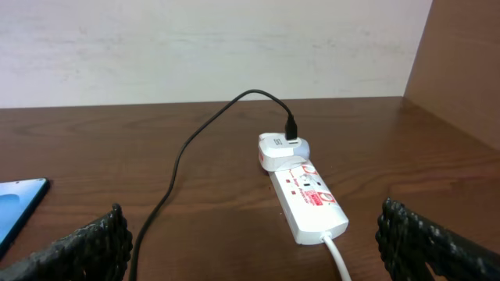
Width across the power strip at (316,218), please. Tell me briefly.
6.5 cm wide.
